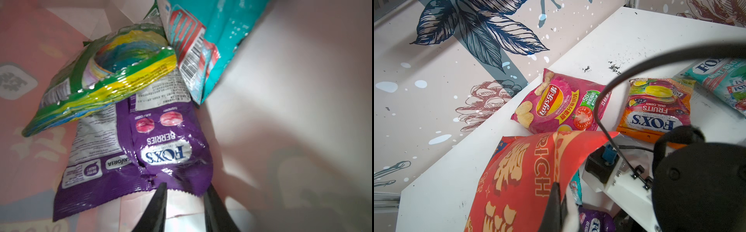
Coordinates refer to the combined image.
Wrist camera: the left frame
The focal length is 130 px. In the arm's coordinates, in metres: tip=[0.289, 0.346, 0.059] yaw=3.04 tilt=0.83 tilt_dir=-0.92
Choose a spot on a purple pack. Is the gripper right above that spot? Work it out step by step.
Purple pack: at (161, 144)
Spot straight below the gripper: (184, 188)
Gap right in the image ≈ -0.014 m
Gap up in the image ≈ 0.029 m
Image right, in the arm's axes = (cos(yaw), sin(yaw)) = (cos(3.04), sin(3.04)) = (-0.995, 0.101)
Image up, in the arm's axes = (-sin(yaw), cos(yaw)) = (-0.101, -0.995)
Move = gap right × image right + gap up × image up = -0.014 × (-0.995, 0.101) + 0.029 × (-0.101, -0.995) = (0.011, -0.030) m
New position = tip + move = (0.289, 0.346) + (0.011, -0.030) = (0.300, 0.316) m
Distance to move = √(0.011² + (-0.030)²) = 0.032 m
Lined up (within 0.02 m)? 0.032 ≥ 0.02, so no
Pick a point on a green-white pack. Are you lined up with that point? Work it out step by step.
Green-white pack: at (113, 76)
Spot straight below the gripper: (184, 188)
Gap right in the image ≈ -0.037 m
Gap up in the image ≈ 0.075 m
Image right, in the arm's axes = (cos(yaw), sin(yaw)) = (cos(3.04), sin(3.04)) = (-0.995, 0.101)
Image up, in the arm's axes = (-sin(yaw), cos(yaw)) = (-0.101, -0.995)
Move = gap right × image right + gap up × image up = -0.037 × (-0.995, 0.101) + 0.075 × (-0.101, -0.995) = (0.029, -0.078) m
New position = tip + move = (0.289, 0.346) + (0.029, -0.078) = (0.318, 0.268) m
Distance to move = √(0.029² + (-0.078)²) = 0.083 m
Lined up (within 0.02 m)? 0.083 ≥ 0.02, so no
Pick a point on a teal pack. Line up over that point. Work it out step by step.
Teal pack: at (217, 30)
Spot straight below the gripper: (184, 188)
Gap right in the image ≈ 0.035 m
Gap up in the image ≈ 0.088 m
Image right, in the arm's axes = (cos(yaw), sin(yaw)) = (cos(3.04), sin(3.04)) = (-0.995, 0.101)
Image up, in the arm's axes = (-sin(yaw), cos(yaw)) = (-0.101, -0.995)
Move = gap right × image right + gap up × image up = 0.035 × (-0.995, 0.101) + 0.088 × (-0.101, -0.995) = (-0.044, -0.084) m
New position = tip + move = (0.289, 0.346) + (-0.044, -0.084) = (0.245, 0.262) m
Distance to move = √((-0.044)² + (-0.084)²) = 0.095 m
Lined up before moving (within 0.02 m)? 0.095 ≥ 0.02, so no
